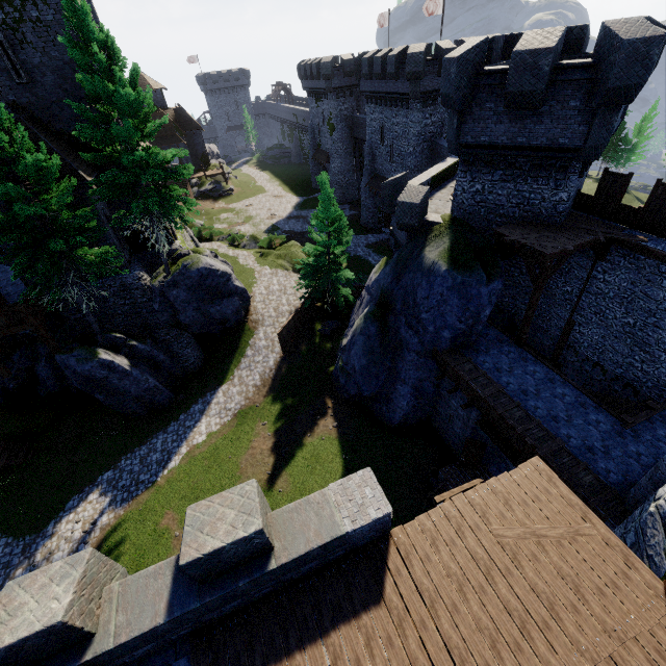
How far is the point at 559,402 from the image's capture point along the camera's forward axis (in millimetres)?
13789

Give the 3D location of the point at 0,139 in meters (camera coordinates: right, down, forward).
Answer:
(-13.95, -8.10, 13.98)

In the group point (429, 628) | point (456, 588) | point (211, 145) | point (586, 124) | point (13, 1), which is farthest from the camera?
point (211, 145)

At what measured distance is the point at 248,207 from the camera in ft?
172

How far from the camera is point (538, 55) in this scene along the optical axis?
11.6 meters

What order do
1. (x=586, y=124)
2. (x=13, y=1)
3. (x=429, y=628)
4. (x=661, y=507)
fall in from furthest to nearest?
1. (x=13, y=1)
2. (x=586, y=124)
3. (x=661, y=507)
4. (x=429, y=628)

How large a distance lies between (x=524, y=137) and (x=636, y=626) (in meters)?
15.3

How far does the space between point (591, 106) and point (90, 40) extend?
19975mm

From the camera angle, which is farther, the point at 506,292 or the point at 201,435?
the point at 201,435

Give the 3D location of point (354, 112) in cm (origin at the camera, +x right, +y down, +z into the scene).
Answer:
(294, -3034, 4591)

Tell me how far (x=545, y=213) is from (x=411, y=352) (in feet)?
29.2

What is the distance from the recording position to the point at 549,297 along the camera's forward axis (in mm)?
17891

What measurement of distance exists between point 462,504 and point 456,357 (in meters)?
9.85

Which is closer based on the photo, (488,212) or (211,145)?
(488,212)

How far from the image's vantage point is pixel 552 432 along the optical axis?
12781mm

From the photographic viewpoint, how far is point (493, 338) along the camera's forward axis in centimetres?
1706

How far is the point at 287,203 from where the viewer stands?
52562 millimetres

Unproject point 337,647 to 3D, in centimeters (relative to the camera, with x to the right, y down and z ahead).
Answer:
(8, 544, 575)

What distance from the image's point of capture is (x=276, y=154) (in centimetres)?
7544

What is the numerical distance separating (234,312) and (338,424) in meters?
11.6

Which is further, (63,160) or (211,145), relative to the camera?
(211,145)

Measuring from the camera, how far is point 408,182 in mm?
21984

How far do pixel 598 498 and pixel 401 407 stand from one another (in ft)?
32.4
